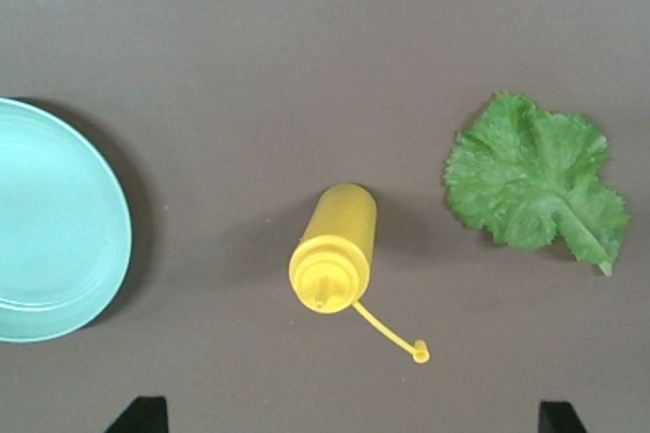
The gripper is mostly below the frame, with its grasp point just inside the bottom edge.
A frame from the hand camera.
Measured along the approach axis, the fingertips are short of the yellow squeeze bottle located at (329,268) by 19.4 cm.
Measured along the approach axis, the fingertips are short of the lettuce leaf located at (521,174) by 33.1 cm.
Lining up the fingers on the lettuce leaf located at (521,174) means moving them 10.7 cm right and 3.1 cm up.
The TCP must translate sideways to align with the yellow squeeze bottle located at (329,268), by 2.8 cm left.
